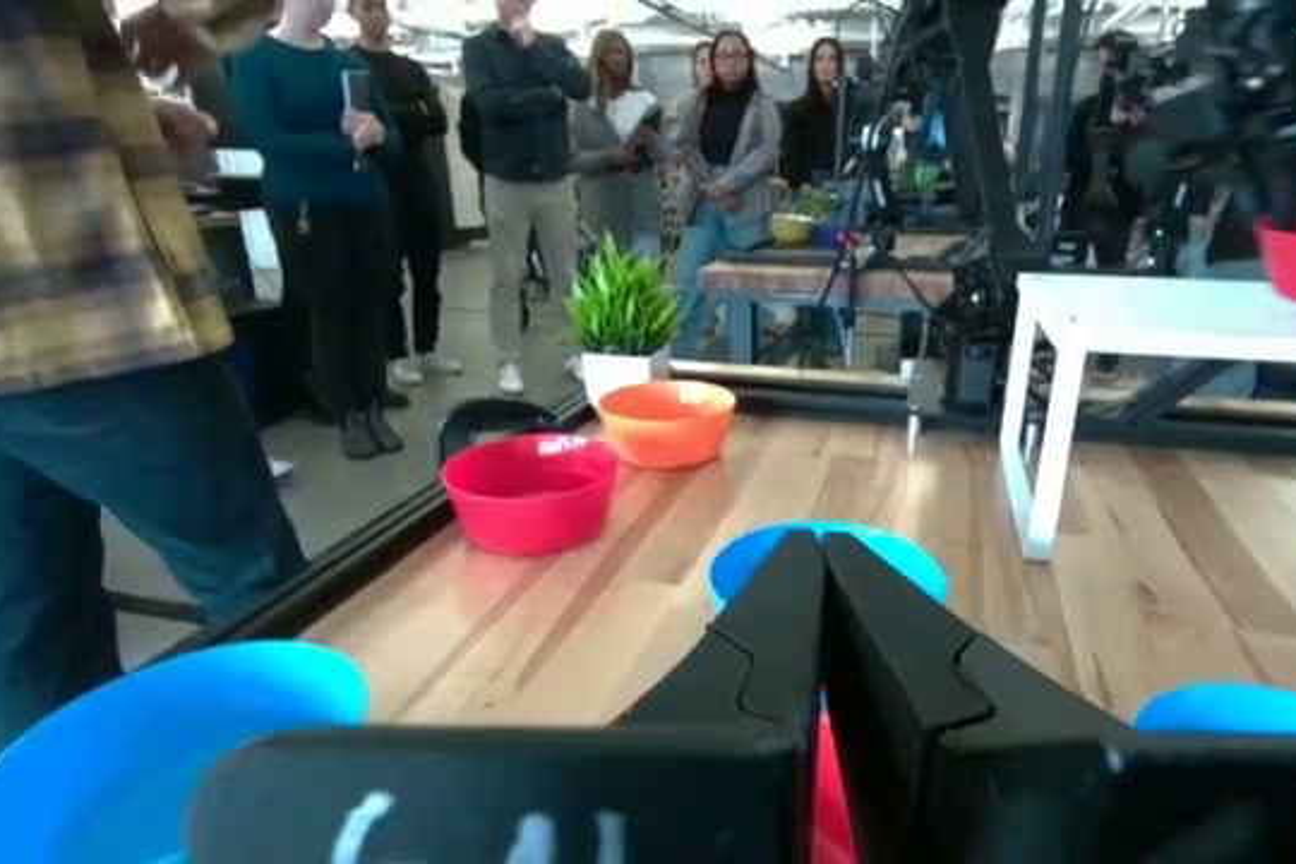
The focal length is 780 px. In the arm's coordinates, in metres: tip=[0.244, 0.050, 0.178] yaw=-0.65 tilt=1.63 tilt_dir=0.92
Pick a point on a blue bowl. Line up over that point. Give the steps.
Blue bowl: pixel (94, 778)
Going straight down, the gripper lands: below the picture
Offset right in the picture ≈ -0.269 m
Offset up in the picture ≈ 0.149 m
Picture right, in the arm's axes = (cos(yaw), sin(yaw)) = (cos(-0.65), sin(-0.65)) = (0.796, -0.605)
Picture up, in the arm's axes = (-sin(yaw), cos(yaw)) = (0.605, 0.796)
Move = offset right × picture right + offset up × picture up = -0.269 × (0.796, -0.605) + 0.149 × (0.605, 0.796) = (-0.124, 0.281) m
Target = tip + move = (0.244, 0.050) + (-0.124, 0.281) = (0.120, 0.331) m
Length of the move = √((-0.124)² + 0.281²) = 0.307 m
Lined up to begin with (within 0.02 m)? 0.307 ≥ 0.02, so no
